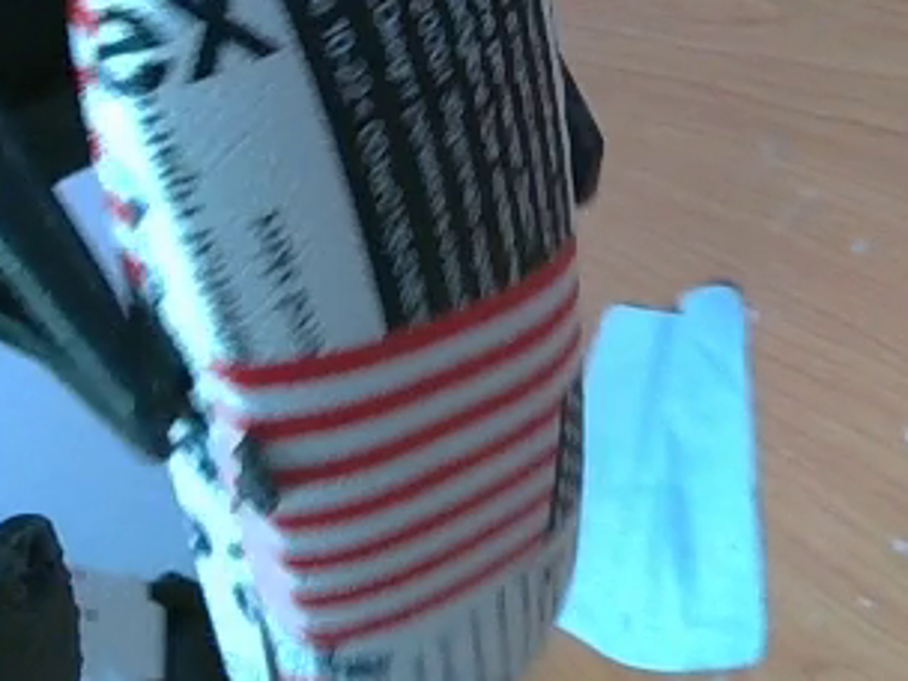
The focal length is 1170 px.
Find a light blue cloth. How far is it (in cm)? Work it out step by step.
Location: (670, 583)
Edge pixels: (663, 312), (663, 670)
Span in the image = 670 − 312 = 358 px
Physical span ≈ 13.3 cm
Depth = focal length × physical span ÷ span in the image = 1170 × 13.3 ÷ 358 = 43.5 cm
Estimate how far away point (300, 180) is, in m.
0.12
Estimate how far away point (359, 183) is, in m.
0.13
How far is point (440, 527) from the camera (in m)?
0.16
